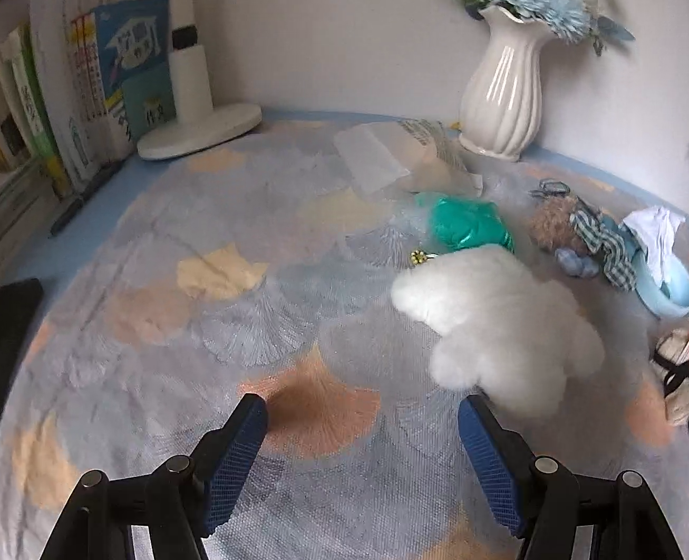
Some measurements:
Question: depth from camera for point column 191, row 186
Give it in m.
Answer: 0.237 m

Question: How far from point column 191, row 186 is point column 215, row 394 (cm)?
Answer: 18.3 cm

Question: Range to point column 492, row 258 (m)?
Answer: 0.131 m

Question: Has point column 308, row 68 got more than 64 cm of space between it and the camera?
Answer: no

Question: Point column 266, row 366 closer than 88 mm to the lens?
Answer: no

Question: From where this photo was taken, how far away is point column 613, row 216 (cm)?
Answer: 25.1 cm

